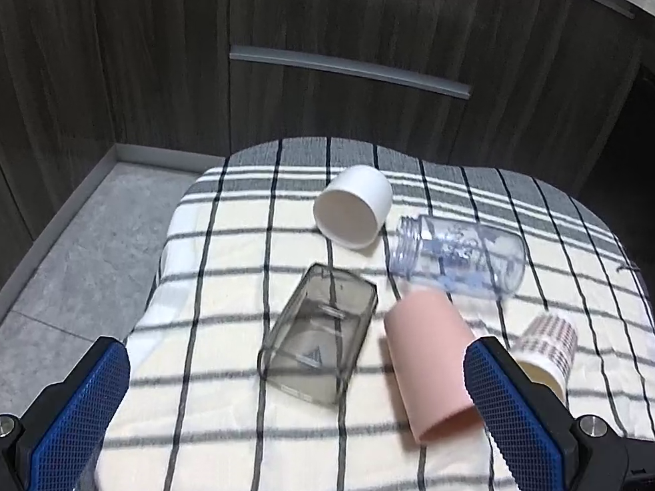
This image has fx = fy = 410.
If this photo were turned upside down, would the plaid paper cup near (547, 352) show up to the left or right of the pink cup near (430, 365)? left
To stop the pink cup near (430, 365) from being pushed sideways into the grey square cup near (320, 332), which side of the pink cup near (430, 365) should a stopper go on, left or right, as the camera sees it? left
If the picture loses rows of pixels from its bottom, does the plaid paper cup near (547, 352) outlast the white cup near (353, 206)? no
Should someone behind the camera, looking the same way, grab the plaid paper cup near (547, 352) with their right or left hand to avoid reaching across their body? right
